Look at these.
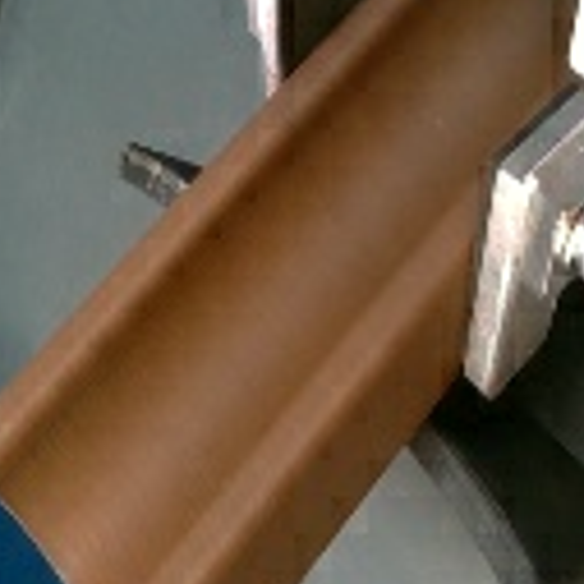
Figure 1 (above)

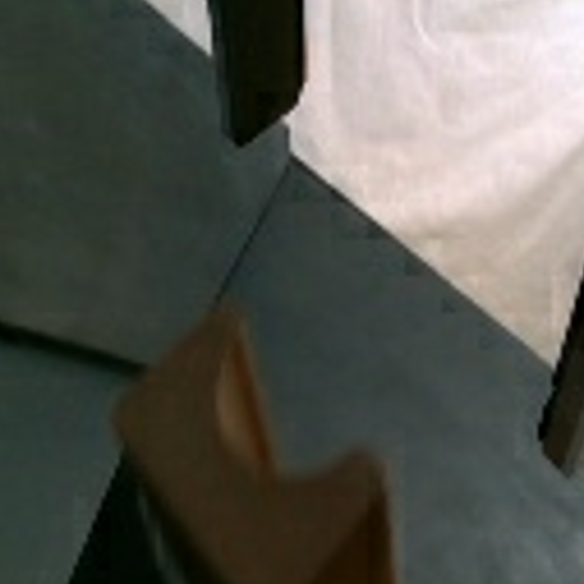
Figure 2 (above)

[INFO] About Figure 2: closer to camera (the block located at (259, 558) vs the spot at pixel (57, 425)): the block located at (259, 558)
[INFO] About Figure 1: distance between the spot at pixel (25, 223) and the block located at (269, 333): 24 cm
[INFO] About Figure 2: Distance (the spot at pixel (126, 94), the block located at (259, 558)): 43 cm
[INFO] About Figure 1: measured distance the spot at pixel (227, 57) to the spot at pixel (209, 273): 14 cm
